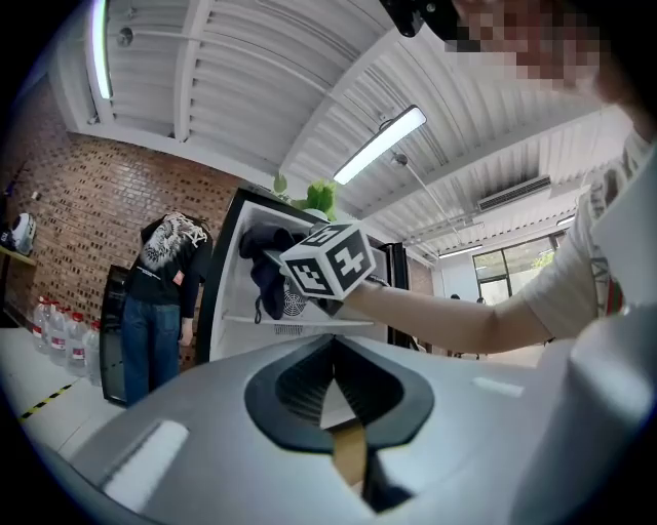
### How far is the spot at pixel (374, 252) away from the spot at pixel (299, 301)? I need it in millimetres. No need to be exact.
265 mm or so.

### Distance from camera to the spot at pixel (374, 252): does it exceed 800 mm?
No

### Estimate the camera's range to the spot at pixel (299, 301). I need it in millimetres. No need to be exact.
Looks like 459 mm.

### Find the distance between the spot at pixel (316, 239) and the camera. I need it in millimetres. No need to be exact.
Close to 182 mm.

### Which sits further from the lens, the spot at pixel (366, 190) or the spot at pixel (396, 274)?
The spot at pixel (366, 190) is farther.

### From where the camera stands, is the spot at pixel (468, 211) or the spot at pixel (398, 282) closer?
It's the spot at pixel (398, 282).

